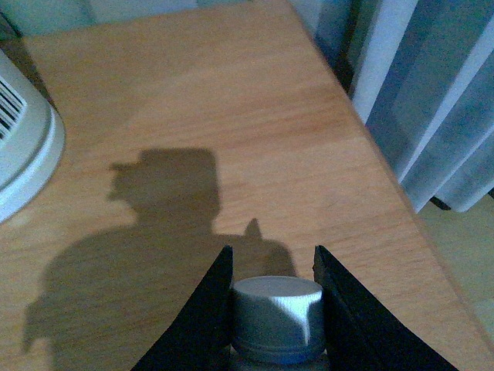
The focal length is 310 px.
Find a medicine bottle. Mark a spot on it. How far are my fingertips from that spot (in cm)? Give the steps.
Where the fingertips would meet: at (271, 258), depth: about 10.0 cm
Medicine bottle: at (277, 317), depth: about 7.5 cm
Ahead = object depth - fingertip depth = 7.5 - 10.0 = -2.5 cm
Right of the fingertips: about 0.0 cm
Down from the fingertips: about 0.9 cm
Straight-line distance = sqrt(ahead^2 + right^2 + down^2) = sqrt((-2.5)^2 + 0.0^2 + 0.9^2) = 2.7 cm
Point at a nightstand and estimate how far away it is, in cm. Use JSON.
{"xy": [232, 116], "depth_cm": 24.0}
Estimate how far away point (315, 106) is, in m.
0.245
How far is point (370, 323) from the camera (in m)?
0.068
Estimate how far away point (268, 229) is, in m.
0.187
